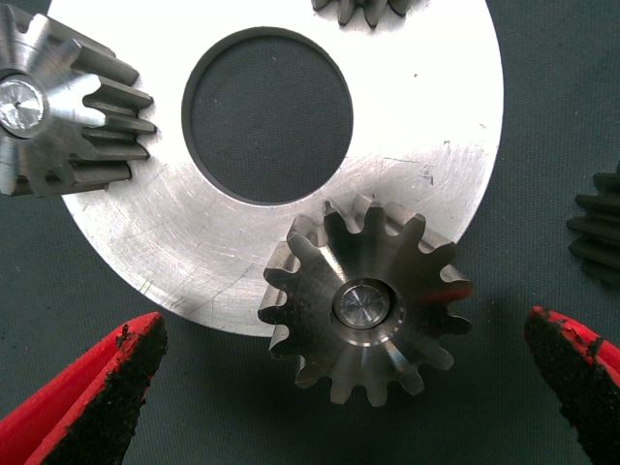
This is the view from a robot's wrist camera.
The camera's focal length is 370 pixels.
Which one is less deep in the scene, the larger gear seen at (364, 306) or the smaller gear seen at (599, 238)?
the larger gear

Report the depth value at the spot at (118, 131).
10.0 cm

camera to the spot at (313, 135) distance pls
11.9 cm

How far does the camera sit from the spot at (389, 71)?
10.9 cm

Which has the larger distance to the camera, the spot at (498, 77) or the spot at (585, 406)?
the spot at (498, 77)

